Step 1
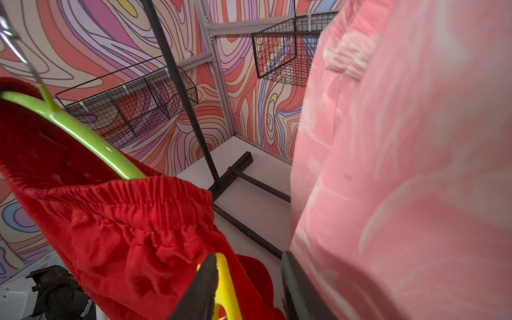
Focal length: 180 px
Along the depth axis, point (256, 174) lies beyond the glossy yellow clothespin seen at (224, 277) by 643 mm.
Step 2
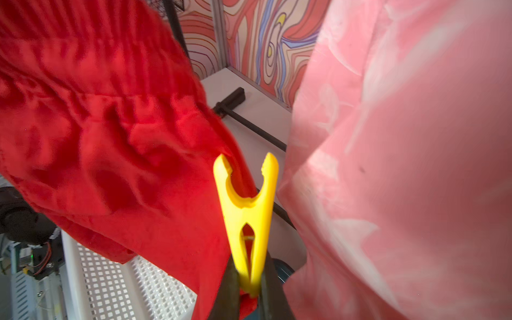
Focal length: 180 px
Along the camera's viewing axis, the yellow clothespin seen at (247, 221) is 72 mm out.
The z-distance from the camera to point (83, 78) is 97 mm.
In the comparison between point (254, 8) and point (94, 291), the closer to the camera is point (94, 291).
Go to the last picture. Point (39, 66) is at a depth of 93 mm.
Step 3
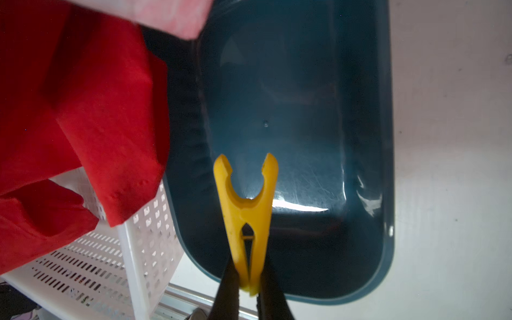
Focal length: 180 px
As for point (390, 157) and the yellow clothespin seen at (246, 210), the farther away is point (390, 157).
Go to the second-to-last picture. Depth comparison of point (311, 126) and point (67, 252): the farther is point (67, 252).
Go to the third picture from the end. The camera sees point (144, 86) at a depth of 632 mm.
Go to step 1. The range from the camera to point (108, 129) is 621 mm.
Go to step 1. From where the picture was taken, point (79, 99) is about 541 mm away.
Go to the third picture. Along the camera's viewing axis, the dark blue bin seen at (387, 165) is 101 mm out.
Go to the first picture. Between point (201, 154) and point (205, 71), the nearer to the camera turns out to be point (205, 71).
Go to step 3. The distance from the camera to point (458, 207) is 149 mm.
